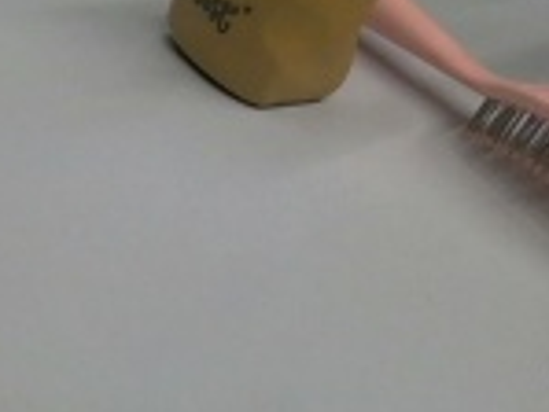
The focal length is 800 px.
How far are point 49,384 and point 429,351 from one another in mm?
119

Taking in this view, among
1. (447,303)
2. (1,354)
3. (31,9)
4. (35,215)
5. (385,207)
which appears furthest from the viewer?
(31,9)

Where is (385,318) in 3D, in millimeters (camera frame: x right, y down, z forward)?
(33, 35, 263)

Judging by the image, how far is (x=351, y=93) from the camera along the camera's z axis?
0.389m

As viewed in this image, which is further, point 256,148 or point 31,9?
point 31,9

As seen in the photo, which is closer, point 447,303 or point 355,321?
point 355,321

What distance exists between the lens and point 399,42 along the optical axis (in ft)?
1.373

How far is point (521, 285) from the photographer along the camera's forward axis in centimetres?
30.6

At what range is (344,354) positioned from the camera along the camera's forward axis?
24.3cm

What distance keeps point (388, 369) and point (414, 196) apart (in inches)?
4.02

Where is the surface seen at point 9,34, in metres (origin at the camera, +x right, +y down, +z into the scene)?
(-0.112, -0.073, 0.324)

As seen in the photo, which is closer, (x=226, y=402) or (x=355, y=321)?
(x=226, y=402)

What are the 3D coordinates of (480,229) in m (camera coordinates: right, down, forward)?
(0.075, 0.009, 0.327)

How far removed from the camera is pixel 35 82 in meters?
0.301

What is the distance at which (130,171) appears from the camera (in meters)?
0.276

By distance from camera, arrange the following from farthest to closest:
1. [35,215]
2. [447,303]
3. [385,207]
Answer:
[385,207] > [447,303] > [35,215]

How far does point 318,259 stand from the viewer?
27.5cm

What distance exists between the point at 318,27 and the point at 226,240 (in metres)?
0.108

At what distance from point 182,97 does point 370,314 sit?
125 millimetres

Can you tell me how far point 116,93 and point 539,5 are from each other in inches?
15.16

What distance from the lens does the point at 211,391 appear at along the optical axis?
0.693 feet

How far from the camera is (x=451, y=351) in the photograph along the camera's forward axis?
0.262 meters

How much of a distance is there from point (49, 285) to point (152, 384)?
4.2 cm
